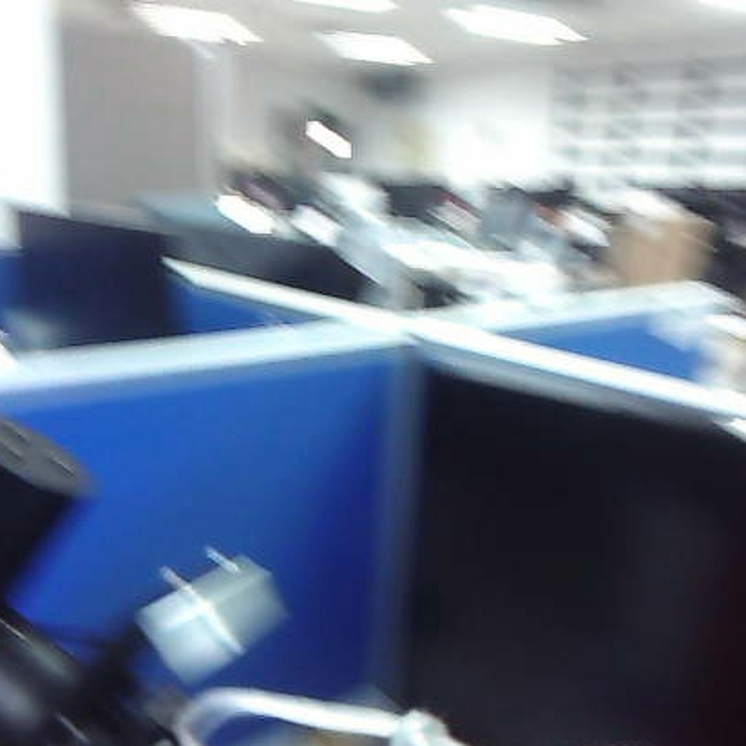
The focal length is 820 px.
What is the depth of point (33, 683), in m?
0.314
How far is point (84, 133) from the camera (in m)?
2.699
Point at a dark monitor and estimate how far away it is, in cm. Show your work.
Position in the image: (95, 279)
Endpoints: (91, 221), (91, 343)
Size in the image = 343 - 221 = 122 px
Real size: about 16.3 cm
Depth = focal length * real size / size in the image = 820 * 16.3 / 122 = 109.6 cm
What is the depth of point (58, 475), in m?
0.339
